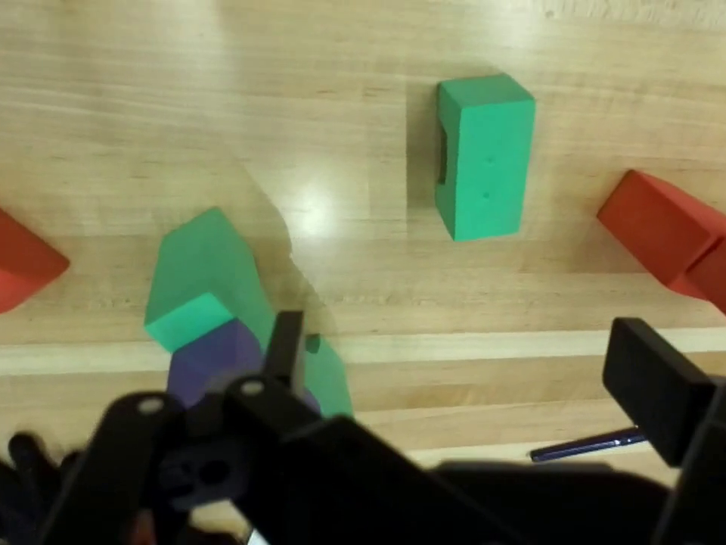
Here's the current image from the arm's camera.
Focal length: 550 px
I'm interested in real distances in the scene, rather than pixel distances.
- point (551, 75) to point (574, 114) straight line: 29 millimeters.
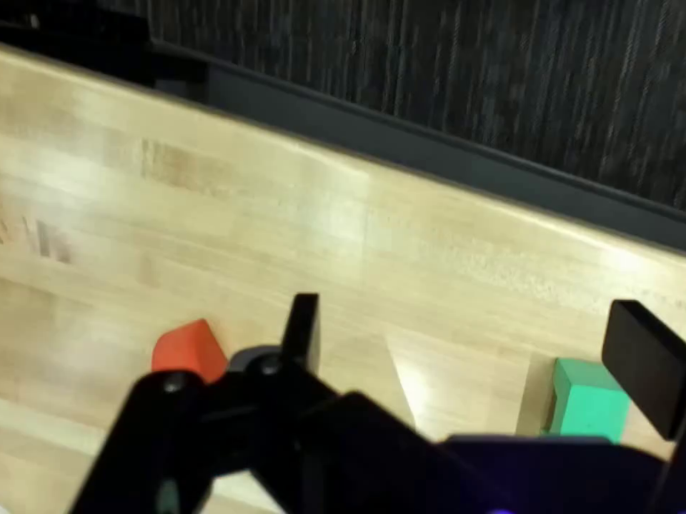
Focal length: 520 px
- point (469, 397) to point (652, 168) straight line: 1135 millimeters.
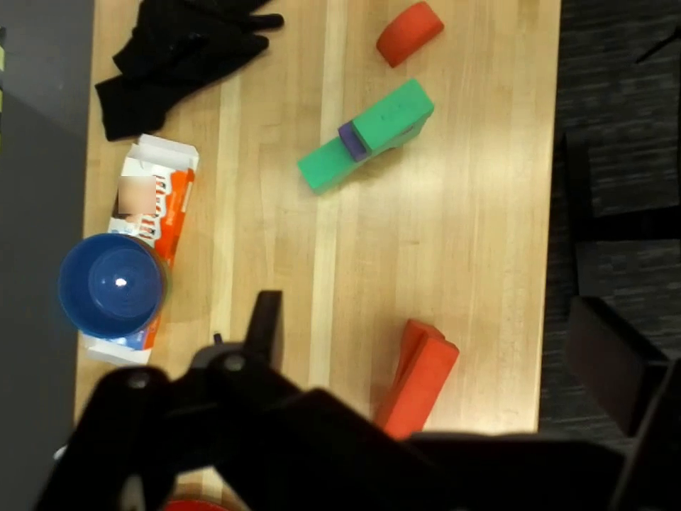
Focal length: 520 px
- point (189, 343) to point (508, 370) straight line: 410 millimeters.
